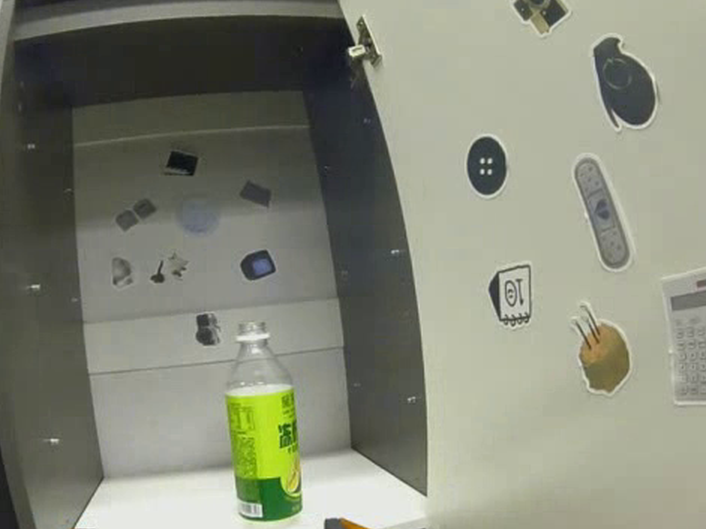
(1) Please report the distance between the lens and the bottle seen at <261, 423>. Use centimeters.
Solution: 37.2 centimeters
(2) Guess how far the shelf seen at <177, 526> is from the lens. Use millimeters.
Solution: 359 millimeters
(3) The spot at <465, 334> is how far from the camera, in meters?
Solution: 0.336 meters
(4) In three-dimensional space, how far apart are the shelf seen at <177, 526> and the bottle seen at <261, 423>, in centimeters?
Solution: 14.8 centimeters
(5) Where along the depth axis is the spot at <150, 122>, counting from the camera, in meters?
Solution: 0.659 meters
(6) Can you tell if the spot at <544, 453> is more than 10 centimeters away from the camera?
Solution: yes
